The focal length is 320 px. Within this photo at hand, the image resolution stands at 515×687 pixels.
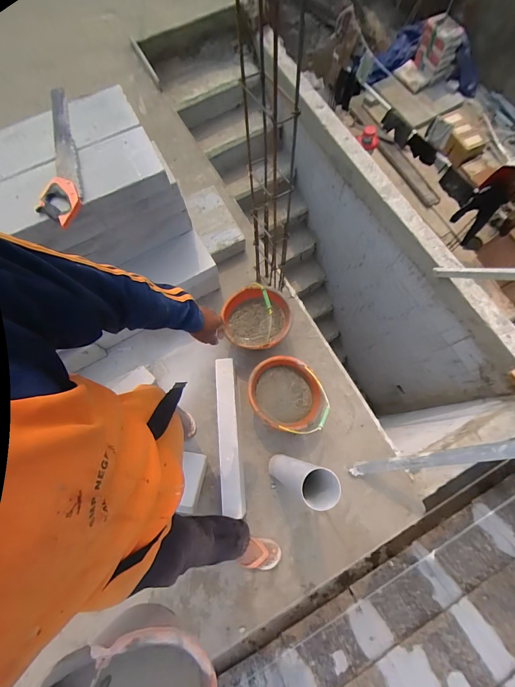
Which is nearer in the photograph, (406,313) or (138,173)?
(138,173)

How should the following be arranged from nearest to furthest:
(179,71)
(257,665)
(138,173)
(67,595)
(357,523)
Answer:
(67,595)
(138,173)
(357,523)
(257,665)
(179,71)

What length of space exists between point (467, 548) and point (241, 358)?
156.9 centimetres

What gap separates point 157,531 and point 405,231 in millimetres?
1962

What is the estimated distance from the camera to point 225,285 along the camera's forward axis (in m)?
1.601

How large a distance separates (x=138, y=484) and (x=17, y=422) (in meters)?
0.234

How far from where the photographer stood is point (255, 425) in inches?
54.75

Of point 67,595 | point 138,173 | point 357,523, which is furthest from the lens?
point 357,523

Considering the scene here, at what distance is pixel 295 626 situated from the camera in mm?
1744

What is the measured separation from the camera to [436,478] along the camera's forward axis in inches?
57.17

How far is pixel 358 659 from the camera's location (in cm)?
153.2

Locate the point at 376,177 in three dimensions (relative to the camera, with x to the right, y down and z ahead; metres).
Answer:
(0.719, -0.996, 1.927)

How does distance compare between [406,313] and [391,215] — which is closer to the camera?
[391,215]

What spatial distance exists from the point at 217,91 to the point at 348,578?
3.313 m

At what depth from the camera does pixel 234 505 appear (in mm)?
1204

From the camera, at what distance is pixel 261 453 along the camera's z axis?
4.476 feet

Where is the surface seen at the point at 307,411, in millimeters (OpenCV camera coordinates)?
(198, 269, 1267)

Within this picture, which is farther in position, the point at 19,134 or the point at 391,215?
the point at 391,215

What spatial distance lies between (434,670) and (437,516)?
0.657m

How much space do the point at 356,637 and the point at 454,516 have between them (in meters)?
0.823

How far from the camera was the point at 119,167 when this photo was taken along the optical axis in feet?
3.199

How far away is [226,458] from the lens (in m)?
1.243

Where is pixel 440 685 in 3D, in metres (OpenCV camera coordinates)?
(0.810, 1.516, 1.420)
